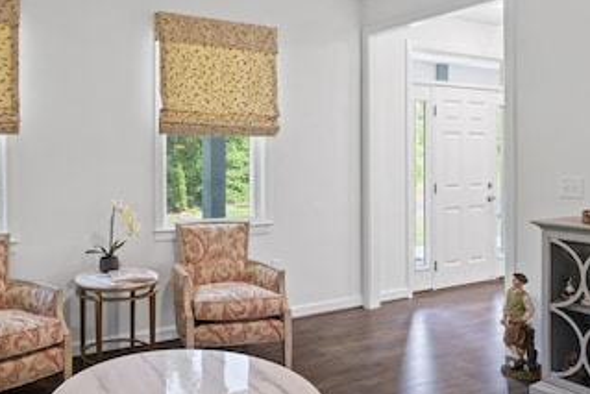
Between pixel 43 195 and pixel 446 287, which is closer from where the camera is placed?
pixel 43 195

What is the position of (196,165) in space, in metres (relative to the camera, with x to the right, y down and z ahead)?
(-0.78, -0.25, 4.09)

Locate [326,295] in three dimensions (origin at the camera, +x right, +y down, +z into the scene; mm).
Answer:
(229, 831, 4854)

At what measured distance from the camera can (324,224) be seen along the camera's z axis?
15.7ft

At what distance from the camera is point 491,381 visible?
353cm

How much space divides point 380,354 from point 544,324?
1.03 m

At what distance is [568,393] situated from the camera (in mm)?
3280

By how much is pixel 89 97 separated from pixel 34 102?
1.23 ft

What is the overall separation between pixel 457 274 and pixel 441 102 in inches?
69.9

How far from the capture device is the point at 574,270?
3299mm

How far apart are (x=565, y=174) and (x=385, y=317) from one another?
6.10 ft

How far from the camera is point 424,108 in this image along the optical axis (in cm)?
563

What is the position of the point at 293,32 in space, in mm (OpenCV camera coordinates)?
(-36, -1391, 4467)

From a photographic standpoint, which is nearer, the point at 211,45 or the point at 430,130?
the point at 211,45

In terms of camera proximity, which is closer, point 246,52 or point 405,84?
point 246,52

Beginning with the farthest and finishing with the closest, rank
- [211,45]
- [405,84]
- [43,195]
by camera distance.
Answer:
1. [405,84]
2. [211,45]
3. [43,195]

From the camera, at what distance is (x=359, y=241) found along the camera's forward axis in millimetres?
5047

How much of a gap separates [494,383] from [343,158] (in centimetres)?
211

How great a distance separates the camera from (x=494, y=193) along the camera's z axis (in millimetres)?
6274

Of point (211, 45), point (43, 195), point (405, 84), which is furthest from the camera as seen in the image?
point (405, 84)

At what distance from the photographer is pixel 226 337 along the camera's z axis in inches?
131

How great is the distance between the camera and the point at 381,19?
4696 mm

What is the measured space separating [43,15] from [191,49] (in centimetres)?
108
